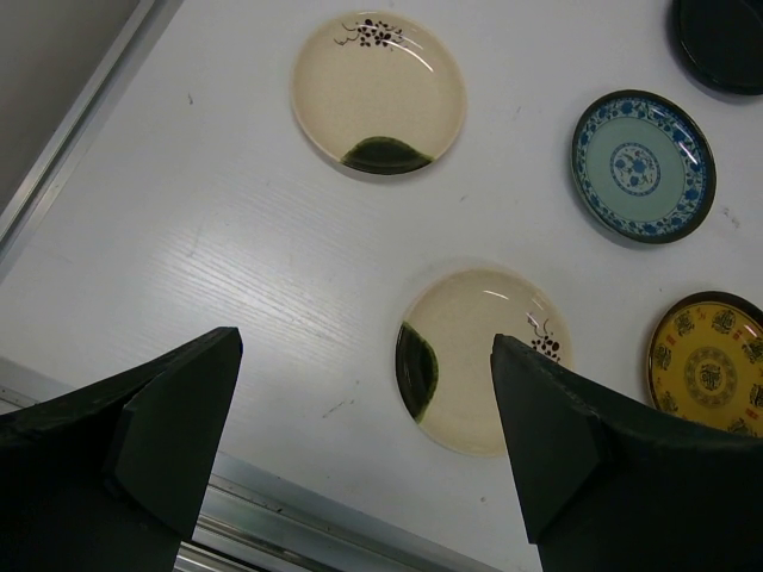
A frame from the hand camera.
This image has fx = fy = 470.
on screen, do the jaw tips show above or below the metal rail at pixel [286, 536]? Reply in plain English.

In the picture, the jaw tips are above the metal rail at pixel [286, 536].

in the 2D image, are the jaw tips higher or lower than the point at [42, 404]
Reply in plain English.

The jaw tips are higher in the 2D image.

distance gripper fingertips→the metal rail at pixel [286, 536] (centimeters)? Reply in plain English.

The metal rail at pixel [286, 536] sits 27.4 cm from the gripper's fingertips.

